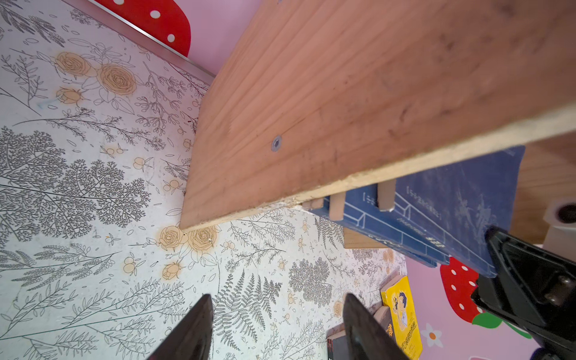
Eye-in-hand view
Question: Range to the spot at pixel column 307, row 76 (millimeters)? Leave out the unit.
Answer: 120

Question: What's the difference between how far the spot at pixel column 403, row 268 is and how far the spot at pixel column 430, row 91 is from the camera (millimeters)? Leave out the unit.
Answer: 606

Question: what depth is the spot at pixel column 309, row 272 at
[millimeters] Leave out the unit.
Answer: 401

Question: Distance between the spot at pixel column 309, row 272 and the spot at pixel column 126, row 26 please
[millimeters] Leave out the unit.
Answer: 476

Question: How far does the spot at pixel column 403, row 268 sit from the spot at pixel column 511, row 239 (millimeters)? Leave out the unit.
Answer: 578

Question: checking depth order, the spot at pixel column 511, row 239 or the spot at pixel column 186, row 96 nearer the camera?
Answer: spot at pixel column 511, row 239

